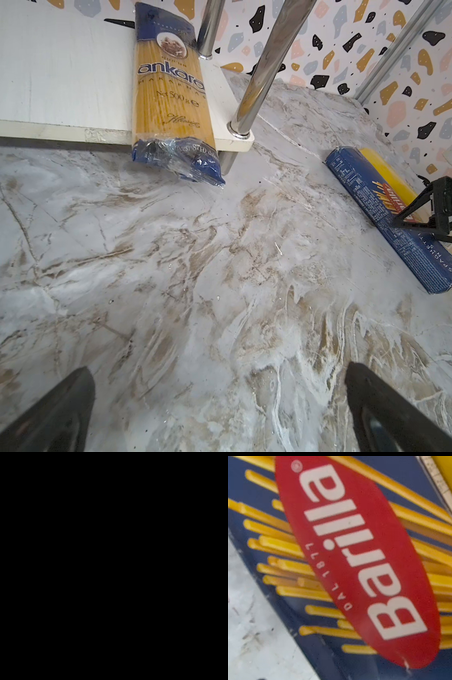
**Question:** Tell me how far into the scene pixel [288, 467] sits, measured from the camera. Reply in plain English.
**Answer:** Its depth is about 3.5 inches.

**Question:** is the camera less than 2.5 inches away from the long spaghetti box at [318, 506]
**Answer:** no

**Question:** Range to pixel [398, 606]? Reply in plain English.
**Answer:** Its depth is about 3.5 inches.

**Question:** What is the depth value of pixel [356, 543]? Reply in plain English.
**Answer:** Somewhere near 3.5 inches.

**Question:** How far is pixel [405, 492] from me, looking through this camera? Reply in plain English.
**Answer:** Close to 3.3 inches.

